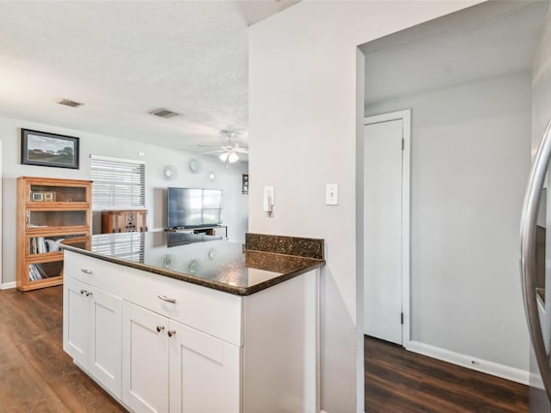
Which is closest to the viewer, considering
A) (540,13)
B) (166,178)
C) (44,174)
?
(540,13)

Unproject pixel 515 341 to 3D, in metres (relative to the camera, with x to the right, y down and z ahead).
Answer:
(1.70, 0.96, 2.08)

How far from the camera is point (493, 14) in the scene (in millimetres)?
1234

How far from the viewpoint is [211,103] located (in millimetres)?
3485

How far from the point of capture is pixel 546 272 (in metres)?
0.82

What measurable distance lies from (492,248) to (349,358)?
4.86 feet

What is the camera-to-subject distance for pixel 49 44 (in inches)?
86.0

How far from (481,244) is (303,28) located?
6.54 feet

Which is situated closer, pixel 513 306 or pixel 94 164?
pixel 513 306

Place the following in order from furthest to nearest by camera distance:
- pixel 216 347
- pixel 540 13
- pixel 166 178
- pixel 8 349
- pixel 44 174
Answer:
pixel 166 178, pixel 44 174, pixel 8 349, pixel 540 13, pixel 216 347

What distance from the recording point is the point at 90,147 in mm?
5019

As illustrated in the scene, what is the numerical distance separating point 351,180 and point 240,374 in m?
1.01

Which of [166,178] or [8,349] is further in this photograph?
[166,178]

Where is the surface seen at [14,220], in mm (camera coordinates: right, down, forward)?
(-3704, 198, 4266)

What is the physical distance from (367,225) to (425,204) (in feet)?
1.76

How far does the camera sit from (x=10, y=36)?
209cm

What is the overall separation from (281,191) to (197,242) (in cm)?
92

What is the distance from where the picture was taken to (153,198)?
5.95 meters

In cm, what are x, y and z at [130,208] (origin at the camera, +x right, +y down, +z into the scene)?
(-272, 4, 562)

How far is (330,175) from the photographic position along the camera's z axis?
158 cm

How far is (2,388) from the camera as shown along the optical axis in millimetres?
1991

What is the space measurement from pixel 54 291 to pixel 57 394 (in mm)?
2776

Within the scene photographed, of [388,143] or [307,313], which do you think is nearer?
[307,313]
